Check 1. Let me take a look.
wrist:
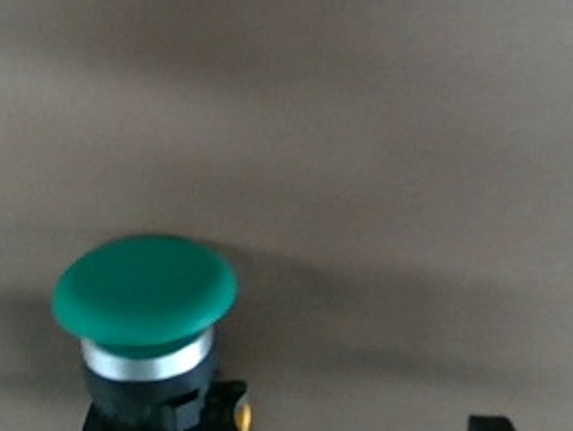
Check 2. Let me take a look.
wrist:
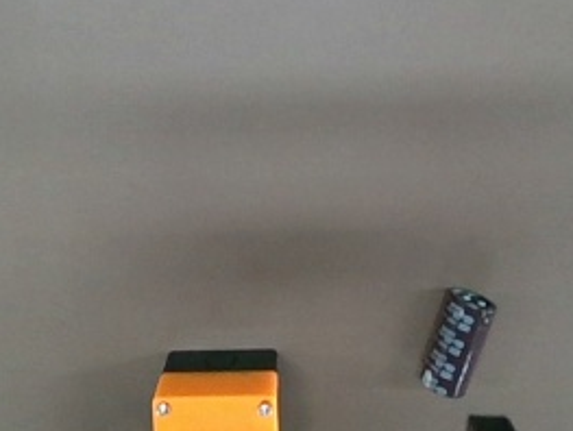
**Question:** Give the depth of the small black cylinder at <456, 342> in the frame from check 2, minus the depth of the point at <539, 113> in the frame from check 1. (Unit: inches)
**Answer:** 13.4 inches.

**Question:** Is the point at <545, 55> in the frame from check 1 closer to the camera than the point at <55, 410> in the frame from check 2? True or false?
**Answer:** True.

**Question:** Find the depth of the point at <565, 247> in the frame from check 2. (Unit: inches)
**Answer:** 21.1 inches.

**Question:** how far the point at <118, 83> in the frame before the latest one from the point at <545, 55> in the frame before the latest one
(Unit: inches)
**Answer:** 3.8 inches.

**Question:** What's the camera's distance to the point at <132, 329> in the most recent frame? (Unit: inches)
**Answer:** 21.7 inches.

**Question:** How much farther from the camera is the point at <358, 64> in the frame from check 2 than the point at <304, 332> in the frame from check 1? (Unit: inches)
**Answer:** 11.4 inches.

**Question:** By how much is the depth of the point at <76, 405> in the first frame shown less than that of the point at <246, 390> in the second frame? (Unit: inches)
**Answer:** 11.1 inches.

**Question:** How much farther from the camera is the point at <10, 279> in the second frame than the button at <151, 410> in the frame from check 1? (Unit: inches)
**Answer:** 14.0 inches.

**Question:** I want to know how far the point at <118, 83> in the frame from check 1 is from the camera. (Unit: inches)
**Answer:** 7.4 inches.

